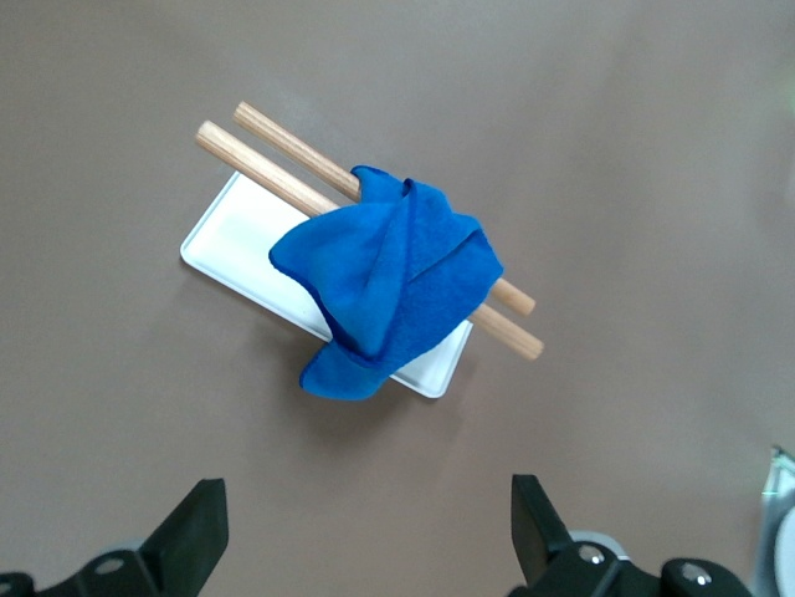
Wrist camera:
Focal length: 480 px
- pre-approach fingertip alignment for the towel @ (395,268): right 7 mm; up 73 mm
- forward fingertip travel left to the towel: 97 mm
